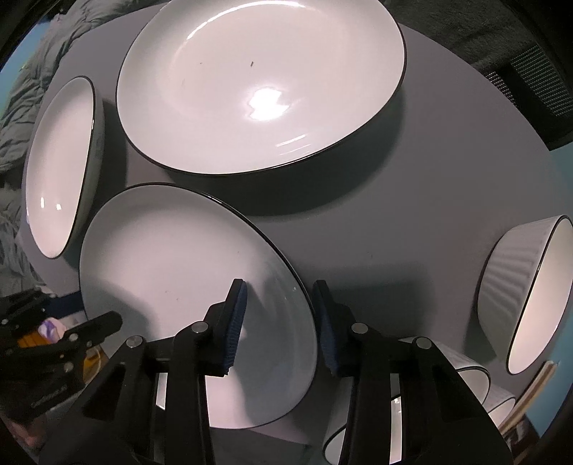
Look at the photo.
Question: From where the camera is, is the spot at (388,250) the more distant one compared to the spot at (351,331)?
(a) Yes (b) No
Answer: a

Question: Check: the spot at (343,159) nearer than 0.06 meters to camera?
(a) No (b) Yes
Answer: a

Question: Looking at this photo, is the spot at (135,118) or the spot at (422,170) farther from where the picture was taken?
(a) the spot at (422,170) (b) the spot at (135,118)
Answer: a

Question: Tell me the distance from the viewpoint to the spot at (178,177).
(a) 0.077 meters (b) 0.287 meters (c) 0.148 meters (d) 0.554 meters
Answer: c

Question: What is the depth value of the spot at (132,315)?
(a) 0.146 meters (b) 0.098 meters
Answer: a

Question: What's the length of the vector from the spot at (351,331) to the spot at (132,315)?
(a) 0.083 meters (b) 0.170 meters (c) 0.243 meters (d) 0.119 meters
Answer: b

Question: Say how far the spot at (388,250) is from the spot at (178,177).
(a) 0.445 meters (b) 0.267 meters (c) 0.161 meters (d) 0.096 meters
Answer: c

